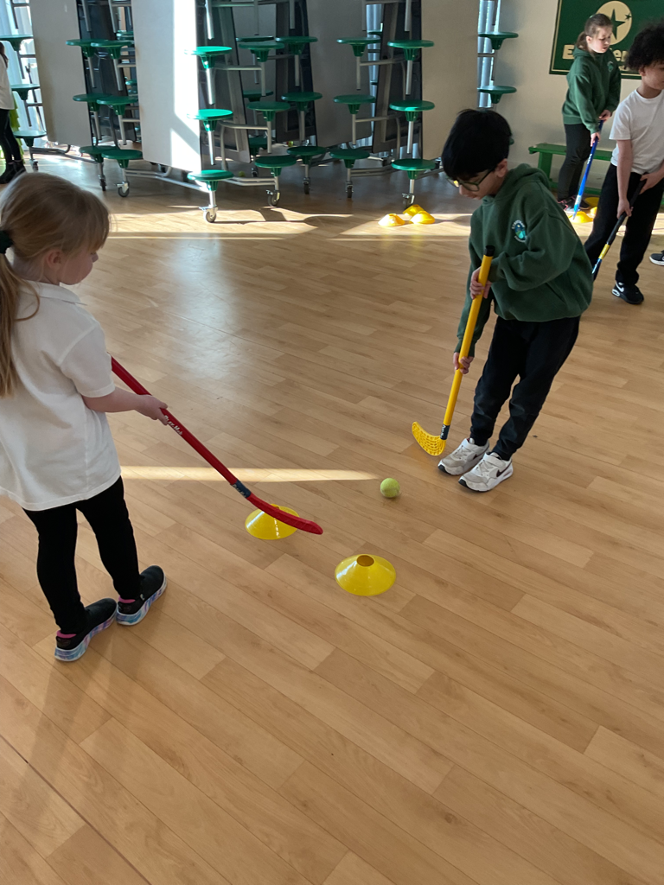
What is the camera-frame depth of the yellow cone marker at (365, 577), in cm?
189.1
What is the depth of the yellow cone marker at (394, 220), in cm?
471.1
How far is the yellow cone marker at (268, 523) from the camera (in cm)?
208.4
